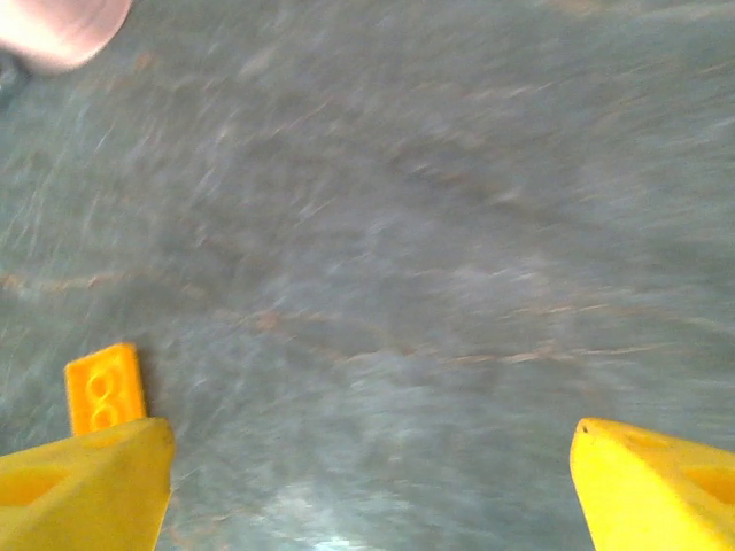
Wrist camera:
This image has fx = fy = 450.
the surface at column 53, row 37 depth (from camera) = 26 centimeters
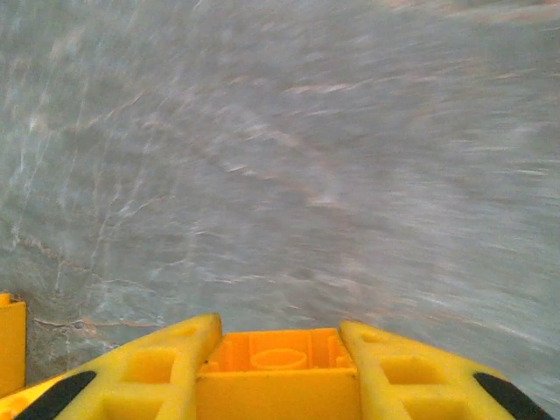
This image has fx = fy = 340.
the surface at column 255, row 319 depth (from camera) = 15 centimeters
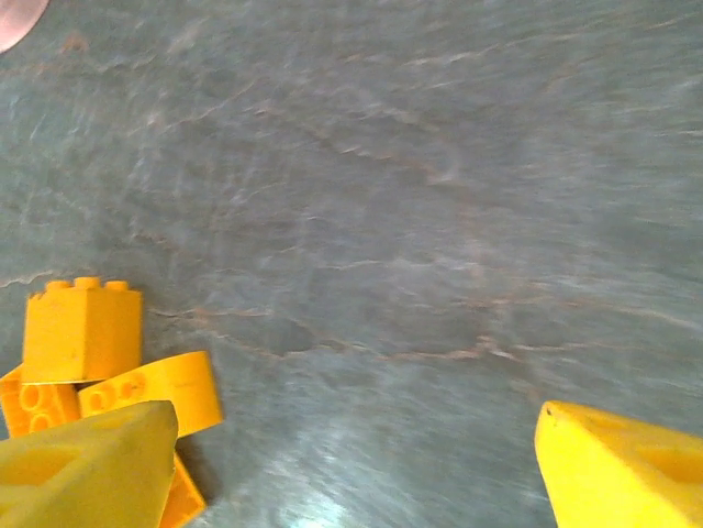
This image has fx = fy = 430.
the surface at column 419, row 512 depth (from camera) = 16 centimeters
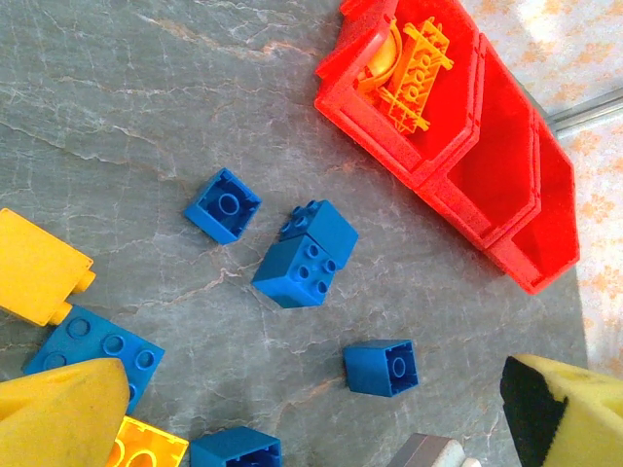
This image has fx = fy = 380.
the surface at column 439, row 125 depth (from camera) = 34 centimeters
